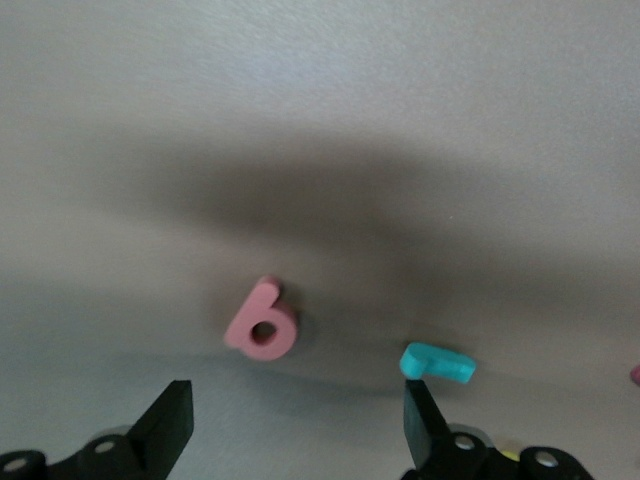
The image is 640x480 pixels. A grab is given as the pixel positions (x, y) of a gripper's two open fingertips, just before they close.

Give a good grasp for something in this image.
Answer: [[426, 387], [445, 324]]

